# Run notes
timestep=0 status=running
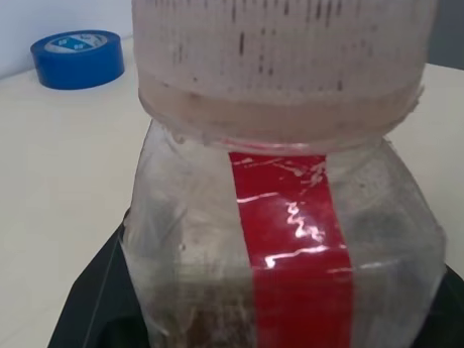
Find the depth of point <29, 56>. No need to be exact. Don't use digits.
Twenty-one inches.

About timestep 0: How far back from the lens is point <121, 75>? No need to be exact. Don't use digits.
Twenty-one inches.

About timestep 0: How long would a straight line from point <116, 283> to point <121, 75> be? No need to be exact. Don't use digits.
Twenty inches.

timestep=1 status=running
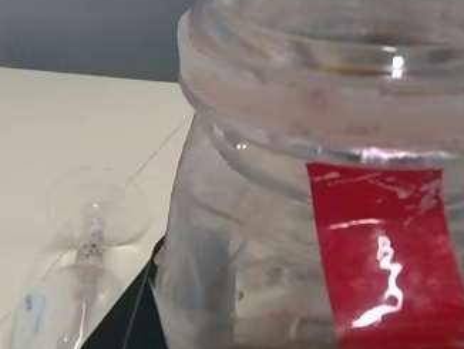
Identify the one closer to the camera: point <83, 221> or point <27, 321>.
Point <27, 321>.

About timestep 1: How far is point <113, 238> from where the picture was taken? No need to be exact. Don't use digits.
Sixteen inches.

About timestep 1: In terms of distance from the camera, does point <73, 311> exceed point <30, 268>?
No.

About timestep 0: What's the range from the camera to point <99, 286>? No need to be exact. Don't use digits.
Three inches.

